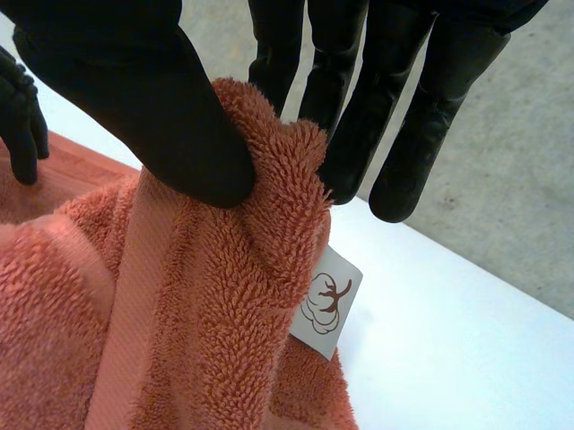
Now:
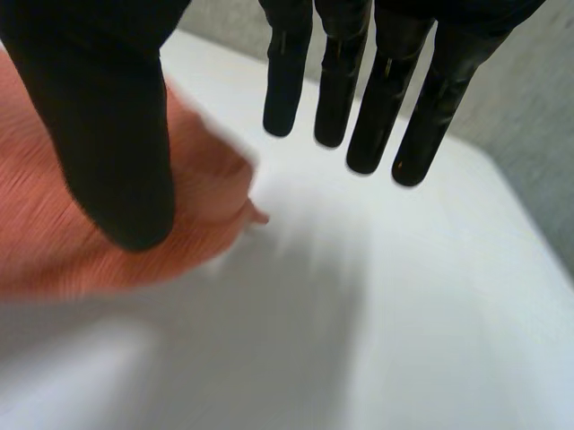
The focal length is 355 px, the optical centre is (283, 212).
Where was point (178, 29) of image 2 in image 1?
[358, 197]
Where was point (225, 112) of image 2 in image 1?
[435, 320]
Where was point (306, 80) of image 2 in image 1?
[481, 268]
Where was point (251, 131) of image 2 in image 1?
[469, 353]
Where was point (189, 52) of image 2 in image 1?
[376, 229]
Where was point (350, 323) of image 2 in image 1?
out of view
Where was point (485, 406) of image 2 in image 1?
out of view
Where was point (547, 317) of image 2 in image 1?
out of view
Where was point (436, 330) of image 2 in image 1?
out of view
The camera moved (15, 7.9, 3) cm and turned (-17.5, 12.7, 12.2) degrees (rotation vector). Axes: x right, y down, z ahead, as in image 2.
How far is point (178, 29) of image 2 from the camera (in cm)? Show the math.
In image 1: (358, 197)
Lens distortion: small
Without the rotation = (358, 197) rotated by (17.5, -12.7, -12.2) degrees = (263, 77)
Shift in x = 263 - 178 = 85 px
Pixels from centre = 263 - 283 = -20 px
Depth = (focal length × move right - pixels from centre × move ahead) / shift = (355 × 15 - (-20) × 3) / 85 = (5325 - (-60)) / 85 = 5385 / 85 = 63.4 cm
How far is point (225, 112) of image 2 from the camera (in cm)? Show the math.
In image 1: (435, 320)
Lens distortion: small
Without the rotation = (435, 320) rotated by (17.5, -12.7, -12.2) degrees = (352, 182)
Shift in x = 352 - 225 = 127 px
Pixels from centre = 352 - 283 = 69 px
Depth = (focal length × move right - pixels from centre × move ahead) / shift = (355 × 15 - 69 × 3) / 127 = (5325 - 207) / 127 = 5118 / 127 = 40.3 cm
